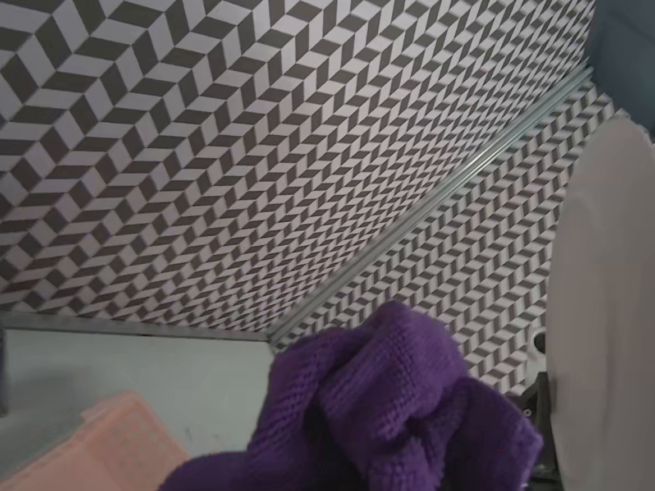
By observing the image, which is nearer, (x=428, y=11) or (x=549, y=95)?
(x=428, y=11)

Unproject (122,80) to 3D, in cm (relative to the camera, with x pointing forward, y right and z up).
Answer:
(36.6, -19.2, 14.7)

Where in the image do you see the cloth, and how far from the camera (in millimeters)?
(380, 441), 77 millimeters

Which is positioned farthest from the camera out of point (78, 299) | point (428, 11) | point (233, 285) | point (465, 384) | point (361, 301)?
point (361, 301)

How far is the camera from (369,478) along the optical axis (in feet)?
0.242

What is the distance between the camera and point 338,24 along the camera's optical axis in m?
0.426

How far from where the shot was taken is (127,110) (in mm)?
390

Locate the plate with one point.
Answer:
(620, 323)

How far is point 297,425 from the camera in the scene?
0.085 metres

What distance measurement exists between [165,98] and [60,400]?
0.378 metres

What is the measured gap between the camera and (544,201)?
77.7 centimetres

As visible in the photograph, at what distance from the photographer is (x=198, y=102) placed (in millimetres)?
420

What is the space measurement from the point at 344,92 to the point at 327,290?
52.0 cm

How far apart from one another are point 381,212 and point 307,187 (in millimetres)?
260

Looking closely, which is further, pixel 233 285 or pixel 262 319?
pixel 262 319

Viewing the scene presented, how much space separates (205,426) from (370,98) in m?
0.578

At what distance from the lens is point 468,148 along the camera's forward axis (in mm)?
831

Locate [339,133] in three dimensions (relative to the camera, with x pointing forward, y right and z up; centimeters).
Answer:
(58.0, 2.1, 16.3)

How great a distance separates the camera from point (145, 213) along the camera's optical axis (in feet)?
1.657
